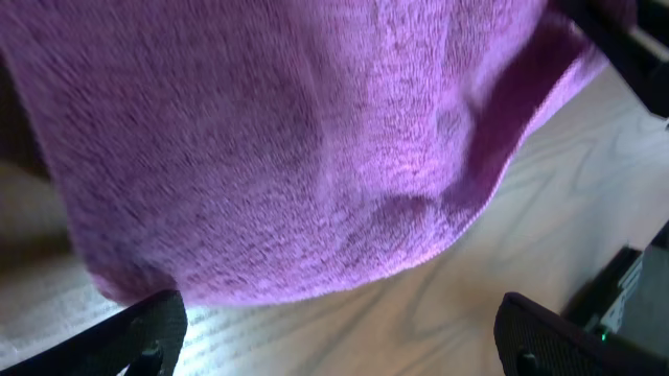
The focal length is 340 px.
Weighing the surface at column 205, row 325 against the surface at column 25, row 294 for camera distance, the nearer is the surface at column 25, row 294.
Comparing how far the surface at column 571, row 361 and the surface at column 21, row 109 are from the camera, the farther is the surface at column 21, row 109.
Going straight from the surface at column 571, row 361 to the surface at column 293, row 326 covers 12cm.
Along the camera's viewing axis, the surface at column 633, row 81 is 16cm out.
Straight-line distance, the surface at column 25, row 294 to the surface at column 205, row 325: 6cm.
Out of the surface at column 293, row 326 and the surface at column 172, row 352, the one further from the camera is the surface at column 293, row 326.
